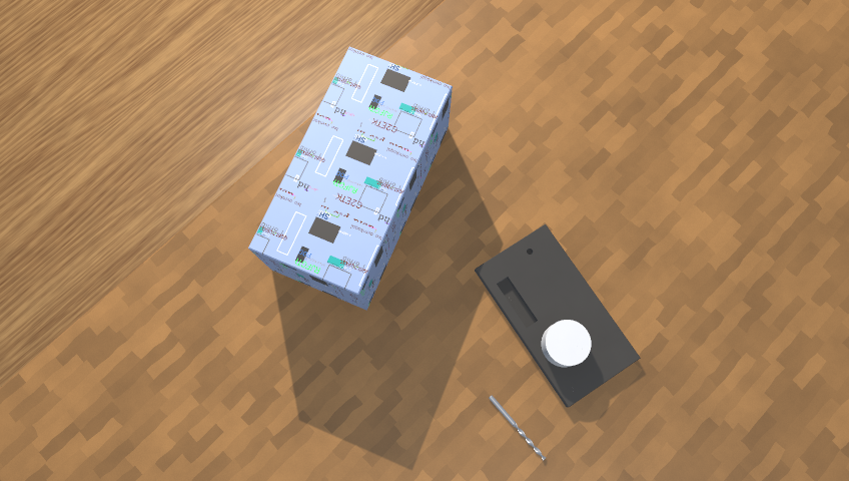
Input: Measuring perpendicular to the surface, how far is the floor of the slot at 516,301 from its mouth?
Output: 7 mm.
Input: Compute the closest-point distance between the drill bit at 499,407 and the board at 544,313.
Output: 38 mm.
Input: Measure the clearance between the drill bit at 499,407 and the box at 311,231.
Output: 119 mm.
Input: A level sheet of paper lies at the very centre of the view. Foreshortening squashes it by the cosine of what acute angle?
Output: 14°.
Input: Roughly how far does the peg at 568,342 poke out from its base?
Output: 18 mm.
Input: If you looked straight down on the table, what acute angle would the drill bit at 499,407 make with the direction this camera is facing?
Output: 43°.
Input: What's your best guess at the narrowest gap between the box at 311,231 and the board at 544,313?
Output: 68 mm.
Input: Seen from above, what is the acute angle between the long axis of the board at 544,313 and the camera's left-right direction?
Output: 57°.
